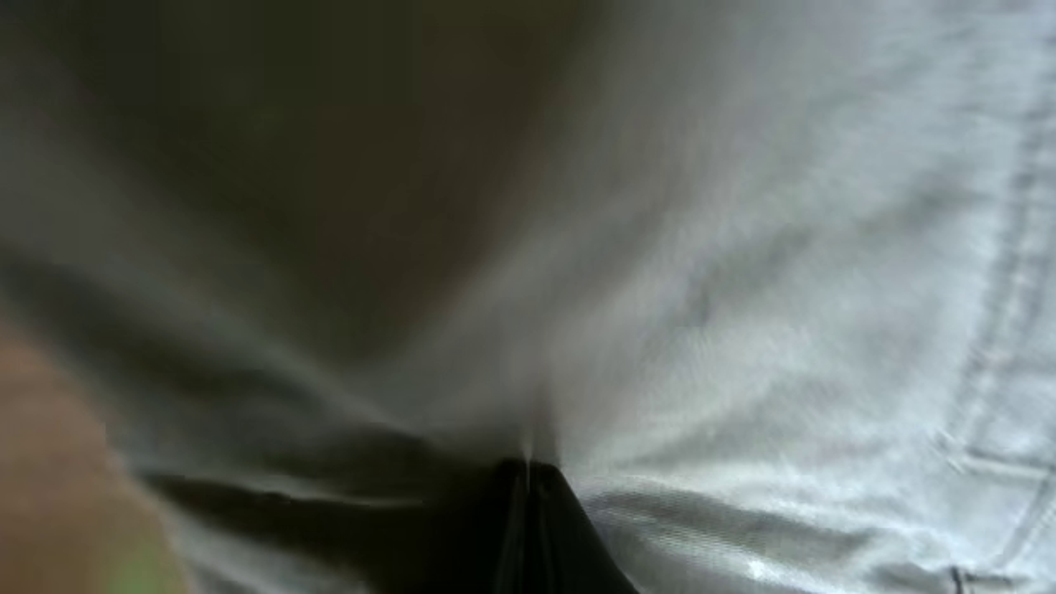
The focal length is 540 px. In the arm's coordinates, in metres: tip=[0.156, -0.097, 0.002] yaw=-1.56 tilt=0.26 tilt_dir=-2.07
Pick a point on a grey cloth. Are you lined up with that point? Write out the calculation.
Grey cloth: pixel (423, 238)
Spot straight below the gripper: (506, 419)
Gap right in the image ≈ -0.012 m
Gap up in the image ≈ 0.040 m
Image right, in the arm's axes = (cos(yaw), sin(yaw)) = (cos(-1.56), sin(-1.56)) = (0.011, -1.000)
Image up, in the arm's axes = (-sin(yaw), cos(yaw)) = (1.000, 0.011)
Move = gap right × image right + gap up × image up = -0.012 × (0.011, -1.000) + 0.040 × (1.000, 0.011) = (0.040, 0.012) m
New position = tip + move = (0.156, -0.097) + (0.040, 0.012) = (0.196, -0.085) m
Length of the move = √(0.040² + 0.012²) = 0.042 m
Lined up (within 0.02 m)? 0.042 ≥ 0.02, so no
